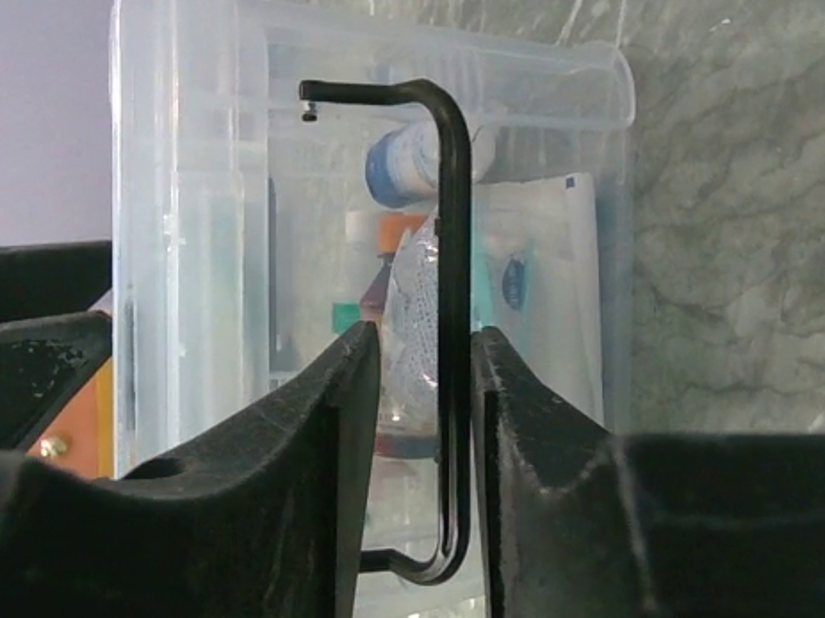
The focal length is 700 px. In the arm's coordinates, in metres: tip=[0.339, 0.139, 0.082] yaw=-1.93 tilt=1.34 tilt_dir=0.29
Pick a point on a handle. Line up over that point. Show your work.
Handle: at (453, 275)
Going straight down, the gripper lands at: (437, 330)
Error right in the image: about 0.013 m
Error up in the image: about 0.013 m
Image right, in the arm's axes = (cos(yaw), sin(yaw)) = (cos(-1.93), sin(-1.93)) = (-0.352, -0.936)
Image up, in the arm's axes = (-sin(yaw), cos(yaw)) = (0.936, -0.352)
Move = error right * image right + error up * image up = 0.013 * (-0.352, -0.936) + 0.013 * (0.936, -0.352) = (0.008, -0.017) m
New position = tip + move = (0.339, 0.139) + (0.008, -0.017) = (0.347, 0.122) m
Distance to move = sqrt(0.008^2 + (-0.017)^2) = 0.019 m
Lined up to begin with (within 0.02 m)? 0.019 < 0.02, so yes
